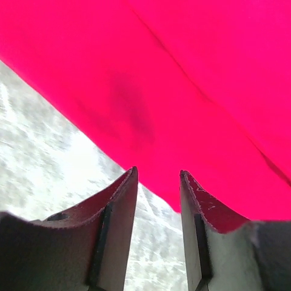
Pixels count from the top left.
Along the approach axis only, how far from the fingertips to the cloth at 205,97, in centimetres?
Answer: 8.5 cm.
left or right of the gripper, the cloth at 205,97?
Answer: Right.
